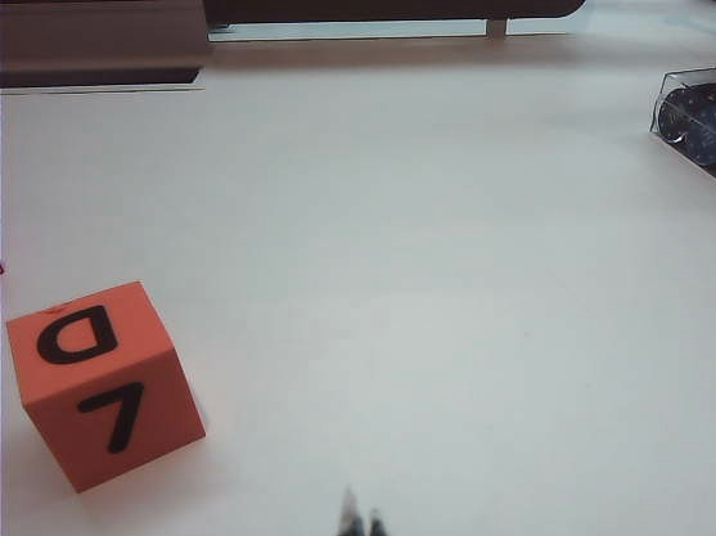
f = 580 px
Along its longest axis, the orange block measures 2.8 inches.
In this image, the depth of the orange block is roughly 8.1 inches.
